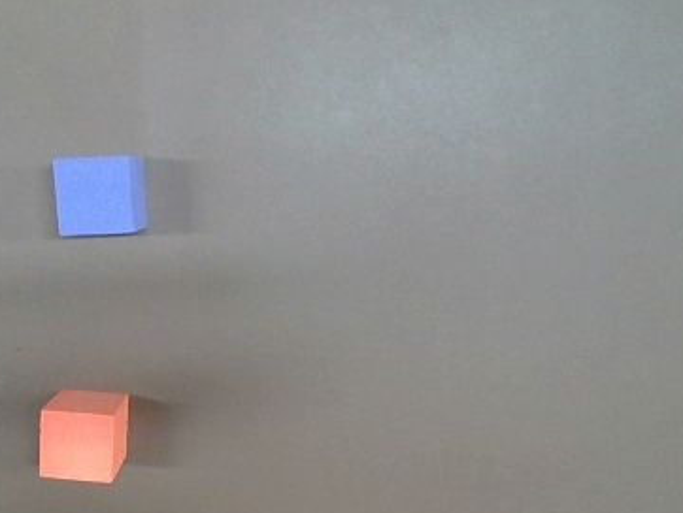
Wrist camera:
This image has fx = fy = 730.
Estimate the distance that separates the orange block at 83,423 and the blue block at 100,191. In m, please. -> Somewhere around 0.19 meters.
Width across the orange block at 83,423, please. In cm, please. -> Approximately 7 centimeters.
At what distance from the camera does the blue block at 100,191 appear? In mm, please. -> The camera is 566 millimeters from the blue block at 100,191.
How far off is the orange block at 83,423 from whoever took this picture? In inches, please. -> 24 inches or so.
